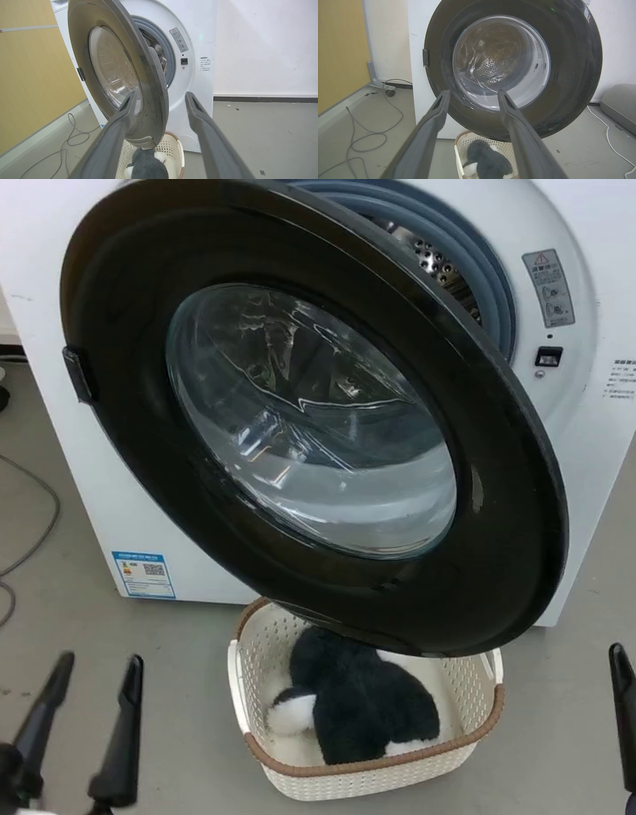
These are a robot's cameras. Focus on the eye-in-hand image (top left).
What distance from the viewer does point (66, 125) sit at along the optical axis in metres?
1.01

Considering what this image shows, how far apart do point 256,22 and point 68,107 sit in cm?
155.4

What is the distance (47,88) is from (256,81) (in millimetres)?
1559

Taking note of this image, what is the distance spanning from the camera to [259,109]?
2.737 feet

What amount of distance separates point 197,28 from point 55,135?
1209mm

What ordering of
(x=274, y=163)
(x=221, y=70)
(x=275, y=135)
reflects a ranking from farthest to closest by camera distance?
1. (x=221, y=70)
2. (x=275, y=135)
3. (x=274, y=163)

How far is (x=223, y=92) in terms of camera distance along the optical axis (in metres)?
0.94

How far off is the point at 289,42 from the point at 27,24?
1.71 m

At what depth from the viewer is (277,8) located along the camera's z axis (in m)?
0.64

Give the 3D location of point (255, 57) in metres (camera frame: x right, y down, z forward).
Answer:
(0.635, -0.209, 0.778)

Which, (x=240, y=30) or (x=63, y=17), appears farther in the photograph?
(x=240, y=30)

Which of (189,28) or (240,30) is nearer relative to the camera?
(189,28)

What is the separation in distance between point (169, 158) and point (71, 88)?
1.04 metres

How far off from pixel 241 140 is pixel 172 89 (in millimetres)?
511

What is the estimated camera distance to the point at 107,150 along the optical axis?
61 mm

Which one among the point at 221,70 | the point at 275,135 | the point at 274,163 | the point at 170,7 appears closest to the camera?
the point at 170,7

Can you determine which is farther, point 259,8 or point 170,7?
point 259,8

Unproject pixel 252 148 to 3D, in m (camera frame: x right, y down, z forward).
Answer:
(0.479, 0.303, 0.597)

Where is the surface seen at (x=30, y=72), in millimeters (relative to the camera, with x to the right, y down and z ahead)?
(-897, -116, 801)

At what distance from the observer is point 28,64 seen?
31.12 inches

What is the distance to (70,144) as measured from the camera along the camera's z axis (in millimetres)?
804

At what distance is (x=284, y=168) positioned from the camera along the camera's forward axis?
1.595 ft

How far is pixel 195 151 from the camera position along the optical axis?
591mm
